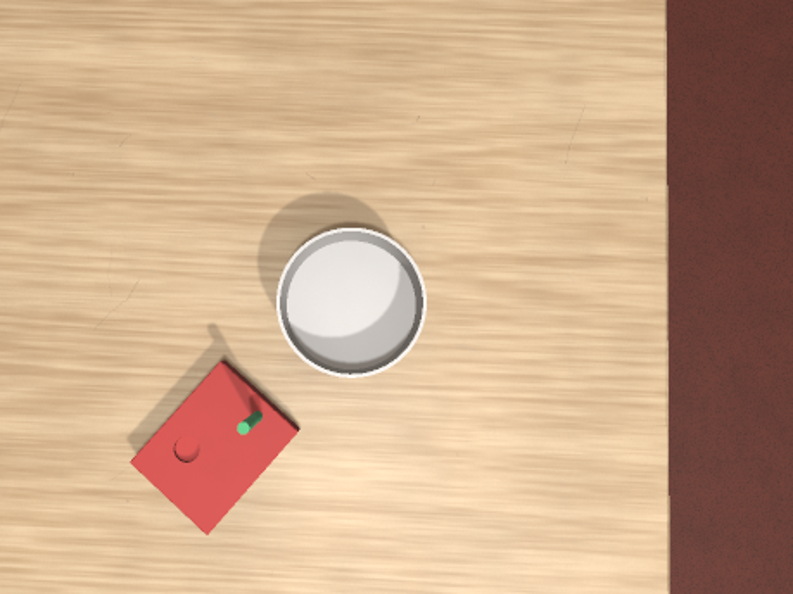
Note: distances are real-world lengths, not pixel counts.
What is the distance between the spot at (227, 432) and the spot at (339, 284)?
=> Approx. 0.09 metres
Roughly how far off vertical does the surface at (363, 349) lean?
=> Approx. 90 degrees
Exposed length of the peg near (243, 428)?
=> Approx. 0.05 metres
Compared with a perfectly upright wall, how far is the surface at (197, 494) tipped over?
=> Approx. 90 degrees
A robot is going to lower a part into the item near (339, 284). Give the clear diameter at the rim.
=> Approx. 0.07 metres
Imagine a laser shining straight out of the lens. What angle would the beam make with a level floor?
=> Approx. 85 degrees
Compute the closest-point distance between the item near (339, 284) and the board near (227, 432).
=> Approx. 0.03 metres
